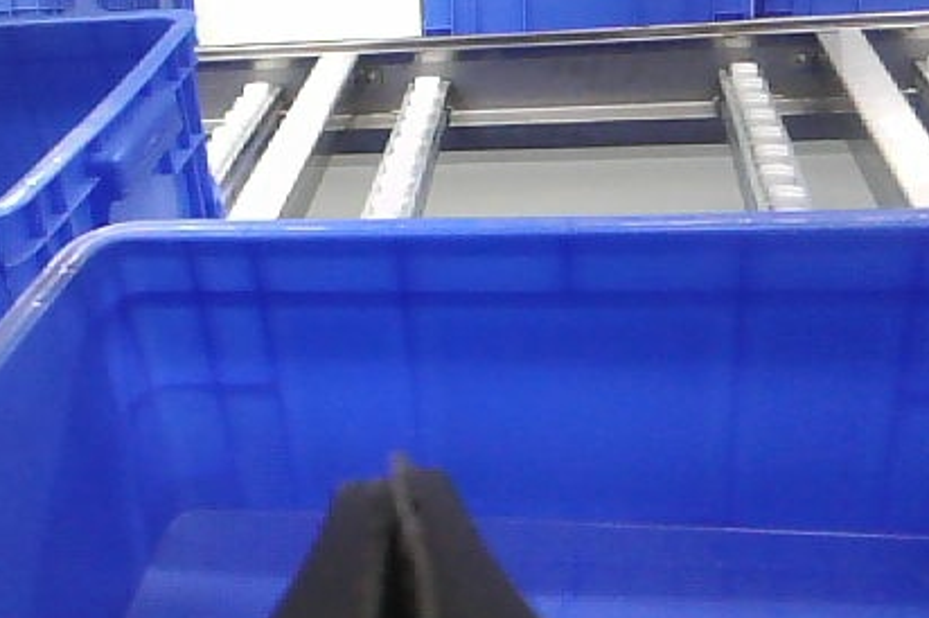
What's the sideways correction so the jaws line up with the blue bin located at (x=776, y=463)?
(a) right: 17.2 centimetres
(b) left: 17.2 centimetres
a
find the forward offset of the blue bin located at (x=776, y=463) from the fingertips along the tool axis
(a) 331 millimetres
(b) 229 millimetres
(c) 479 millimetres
a
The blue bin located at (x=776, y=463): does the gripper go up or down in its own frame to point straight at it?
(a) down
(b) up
a
